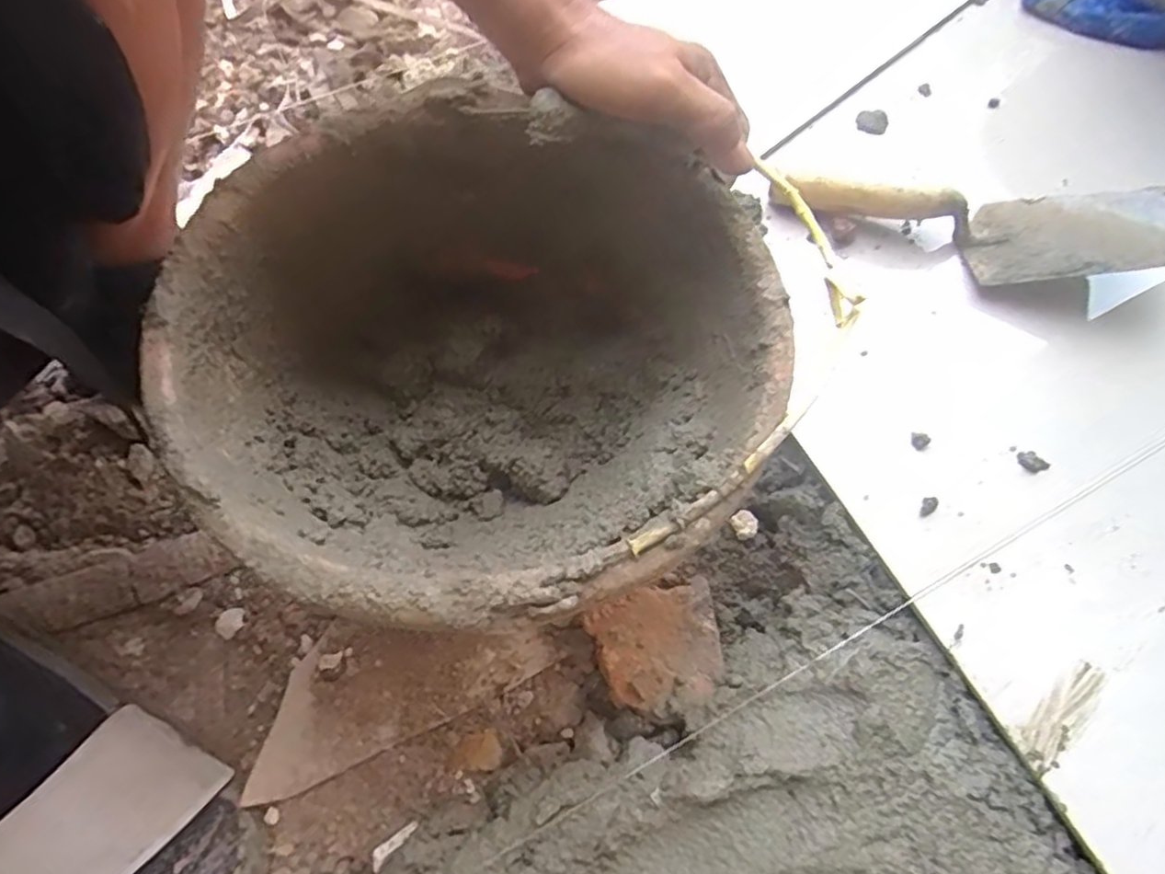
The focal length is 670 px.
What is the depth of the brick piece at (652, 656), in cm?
42.3
